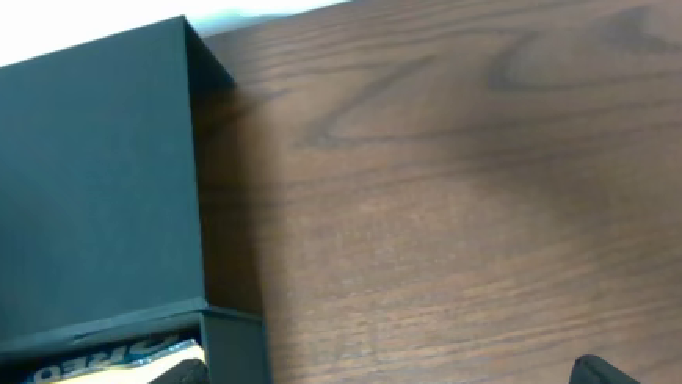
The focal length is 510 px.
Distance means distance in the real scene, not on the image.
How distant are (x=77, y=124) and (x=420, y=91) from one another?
22.1cm

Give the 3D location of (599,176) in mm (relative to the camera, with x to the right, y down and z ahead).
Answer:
(167, -10, 315)

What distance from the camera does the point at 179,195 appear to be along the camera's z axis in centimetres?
28.7

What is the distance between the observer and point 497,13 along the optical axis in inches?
14.44

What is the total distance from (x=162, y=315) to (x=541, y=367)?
0.217 meters

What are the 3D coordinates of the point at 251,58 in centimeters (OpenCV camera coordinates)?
(-6.8, -10.3, 40.4)

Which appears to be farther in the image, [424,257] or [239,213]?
[239,213]

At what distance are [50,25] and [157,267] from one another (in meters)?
0.263

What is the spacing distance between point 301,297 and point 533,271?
0.151 m

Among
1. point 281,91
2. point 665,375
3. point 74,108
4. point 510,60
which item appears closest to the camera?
point 665,375

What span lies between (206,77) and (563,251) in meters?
0.276

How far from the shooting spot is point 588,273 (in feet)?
0.983

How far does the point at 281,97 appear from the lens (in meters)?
0.387

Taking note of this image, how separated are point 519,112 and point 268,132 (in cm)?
17.9

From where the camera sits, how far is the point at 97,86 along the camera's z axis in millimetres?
324

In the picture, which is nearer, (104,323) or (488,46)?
(104,323)

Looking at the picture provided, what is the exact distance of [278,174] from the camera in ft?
1.209

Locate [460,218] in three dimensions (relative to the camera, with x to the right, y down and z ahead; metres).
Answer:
(0.079, 0.018, 0.329)

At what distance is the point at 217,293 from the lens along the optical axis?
13.87 inches

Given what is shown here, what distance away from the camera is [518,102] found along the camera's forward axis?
0.343m

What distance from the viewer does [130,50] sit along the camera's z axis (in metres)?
0.327

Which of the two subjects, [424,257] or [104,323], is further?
[424,257]

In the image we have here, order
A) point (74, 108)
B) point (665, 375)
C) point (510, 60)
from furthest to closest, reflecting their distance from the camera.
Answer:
point (510, 60) > point (74, 108) > point (665, 375)
